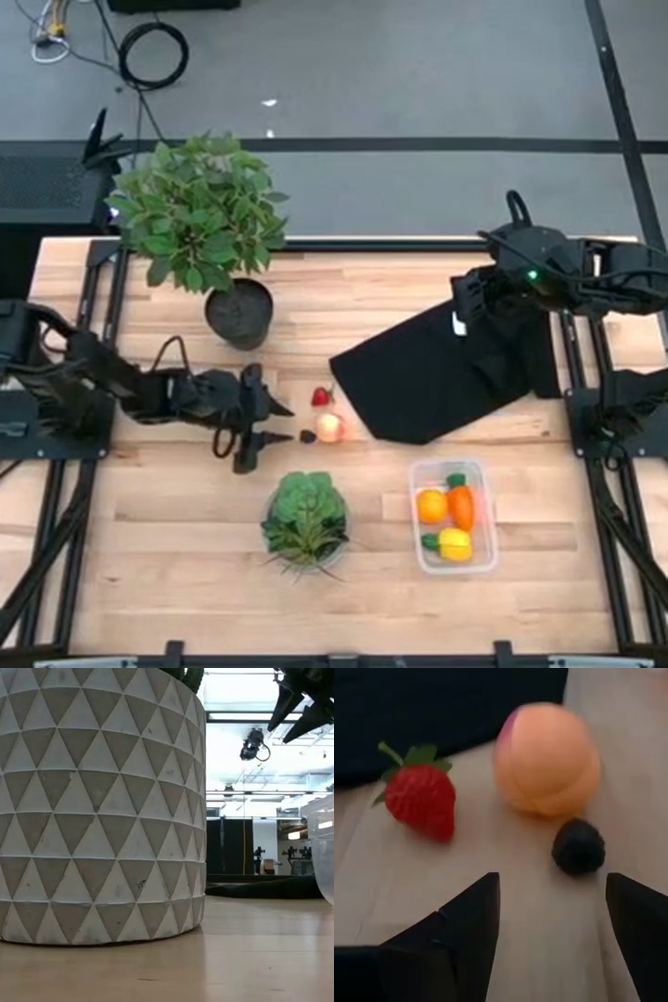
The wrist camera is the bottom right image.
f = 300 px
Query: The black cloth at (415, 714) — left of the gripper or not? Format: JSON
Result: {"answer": true}
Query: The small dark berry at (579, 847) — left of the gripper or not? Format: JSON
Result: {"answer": false}
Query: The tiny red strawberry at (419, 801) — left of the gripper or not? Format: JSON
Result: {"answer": true}
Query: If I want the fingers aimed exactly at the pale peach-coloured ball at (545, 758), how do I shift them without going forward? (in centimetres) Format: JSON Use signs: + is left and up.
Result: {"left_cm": 0, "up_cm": 4}
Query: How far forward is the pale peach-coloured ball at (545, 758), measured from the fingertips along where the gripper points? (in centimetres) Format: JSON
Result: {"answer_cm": 3}
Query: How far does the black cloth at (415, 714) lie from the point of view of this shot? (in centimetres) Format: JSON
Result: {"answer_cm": 20}
